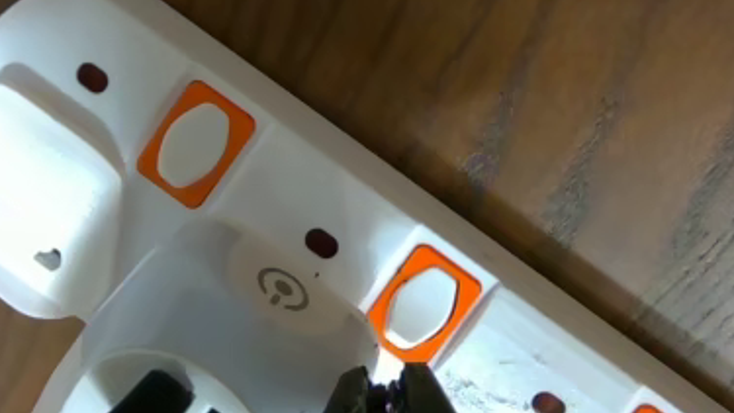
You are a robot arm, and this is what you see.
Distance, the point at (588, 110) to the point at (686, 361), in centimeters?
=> About 6.2 centimeters apart.
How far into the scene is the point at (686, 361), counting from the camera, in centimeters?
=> It's about 14.3 centimeters away.
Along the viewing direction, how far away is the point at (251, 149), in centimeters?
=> It's about 12.5 centimeters away.
